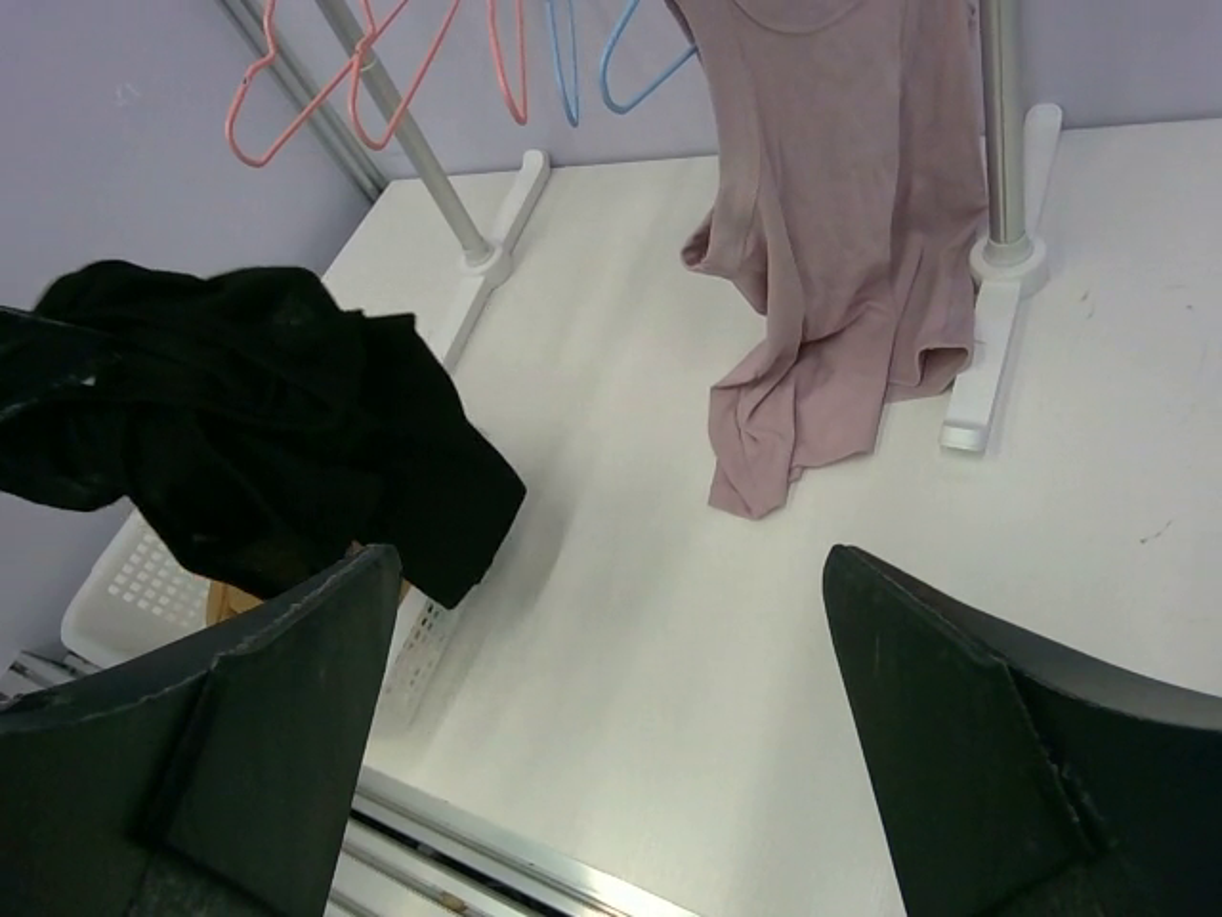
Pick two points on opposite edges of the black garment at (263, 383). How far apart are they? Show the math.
Actual size: about 17.0 cm
Edge pixels: (254, 592), (268, 268)
Size in pixels = sqrt((268 - 254)^2 + (592 - 268)^2) = 324 px
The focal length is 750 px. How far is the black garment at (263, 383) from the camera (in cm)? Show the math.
Distance = focal length * actual size / size in pixels = 750 * 17.0 / 324 = 39.4 cm
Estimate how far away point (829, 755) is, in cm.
46.0
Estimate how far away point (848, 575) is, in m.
0.135
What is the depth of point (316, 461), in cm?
39.6
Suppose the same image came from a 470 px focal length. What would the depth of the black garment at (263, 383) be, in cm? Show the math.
Distance = focal length * actual size / size in pixels = 470 * 17.0 / 324 = 24.7 cm
